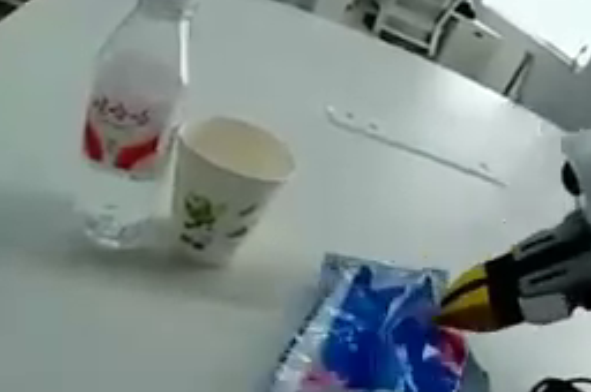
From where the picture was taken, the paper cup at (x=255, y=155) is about 309 mm away.
